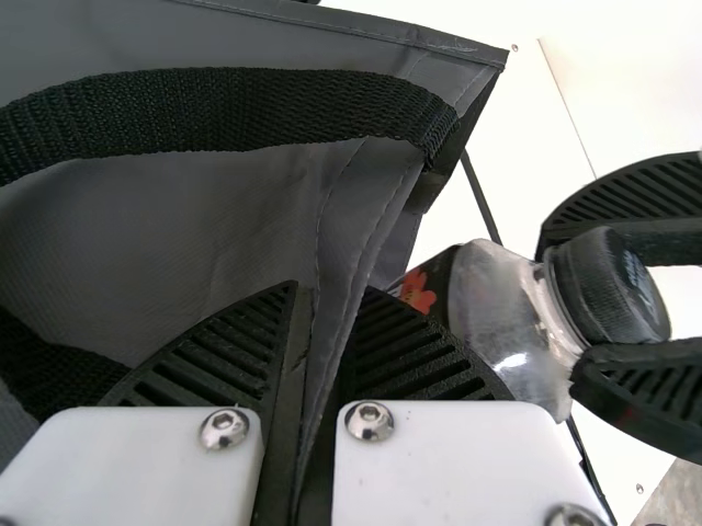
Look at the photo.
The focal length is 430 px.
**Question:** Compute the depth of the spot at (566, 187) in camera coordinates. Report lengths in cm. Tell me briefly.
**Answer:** The range from the camera to the spot at (566, 187) is 67.3cm.

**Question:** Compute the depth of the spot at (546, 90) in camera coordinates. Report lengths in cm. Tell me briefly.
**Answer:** The range from the camera to the spot at (546, 90) is 71.4cm.

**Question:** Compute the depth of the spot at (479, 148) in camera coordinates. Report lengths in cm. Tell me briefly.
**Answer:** The range from the camera to the spot at (479, 148) is 58.3cm.

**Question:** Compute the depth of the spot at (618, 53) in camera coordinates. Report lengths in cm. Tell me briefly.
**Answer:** The range from the camera to the spot at (618, 53) is 66.3cm.

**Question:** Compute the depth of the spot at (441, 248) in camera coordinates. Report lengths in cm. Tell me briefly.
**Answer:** The range from the camera to the spot at (441, 248) is 49.9cm.

